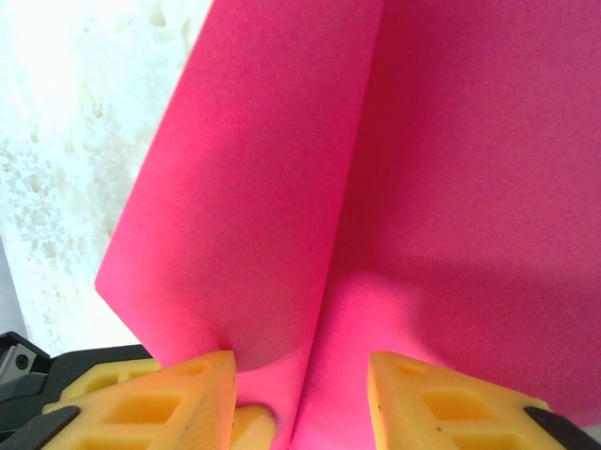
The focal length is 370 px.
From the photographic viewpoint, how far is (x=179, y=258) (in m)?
0.084

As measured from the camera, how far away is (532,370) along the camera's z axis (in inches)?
3.28

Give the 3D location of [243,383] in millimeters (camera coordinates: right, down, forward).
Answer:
(-17, 45, 107)

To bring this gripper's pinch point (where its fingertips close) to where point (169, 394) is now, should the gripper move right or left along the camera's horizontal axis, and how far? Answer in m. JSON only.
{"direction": "left", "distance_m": 0.026}

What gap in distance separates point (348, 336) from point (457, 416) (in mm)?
47

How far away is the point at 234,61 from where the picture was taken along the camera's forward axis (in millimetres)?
71

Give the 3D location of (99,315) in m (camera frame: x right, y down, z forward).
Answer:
(-0.161, 0.069, 0.292)

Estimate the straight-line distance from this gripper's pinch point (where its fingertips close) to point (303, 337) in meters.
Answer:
0.013

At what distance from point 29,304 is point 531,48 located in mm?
608

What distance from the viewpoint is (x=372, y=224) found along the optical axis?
101 mm

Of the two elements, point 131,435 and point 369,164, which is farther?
point 369,164

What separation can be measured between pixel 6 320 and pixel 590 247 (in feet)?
2.367

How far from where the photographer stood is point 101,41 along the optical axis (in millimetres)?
187

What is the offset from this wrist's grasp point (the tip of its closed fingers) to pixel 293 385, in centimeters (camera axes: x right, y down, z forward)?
(-0.3, 1.3, 2.0)

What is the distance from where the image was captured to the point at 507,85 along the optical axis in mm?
74

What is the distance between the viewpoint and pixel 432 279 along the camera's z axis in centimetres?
9.4

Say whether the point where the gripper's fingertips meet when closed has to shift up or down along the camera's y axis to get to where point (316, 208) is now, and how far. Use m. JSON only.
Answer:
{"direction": "up", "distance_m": 0.040}

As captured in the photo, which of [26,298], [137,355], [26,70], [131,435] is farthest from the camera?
[26,298]

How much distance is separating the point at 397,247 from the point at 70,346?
409mm

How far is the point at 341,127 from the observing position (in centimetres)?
8.5

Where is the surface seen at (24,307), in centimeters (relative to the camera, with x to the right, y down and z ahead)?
(-39.5, 11.2, 52.3)

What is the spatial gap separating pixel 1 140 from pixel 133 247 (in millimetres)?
429

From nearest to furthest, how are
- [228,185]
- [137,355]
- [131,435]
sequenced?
[131,435]
[228,185]
[137,355]

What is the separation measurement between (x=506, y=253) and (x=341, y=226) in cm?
4.3

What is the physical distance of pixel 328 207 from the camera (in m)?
0.095

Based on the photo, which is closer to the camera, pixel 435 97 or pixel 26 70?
pixel 435 97
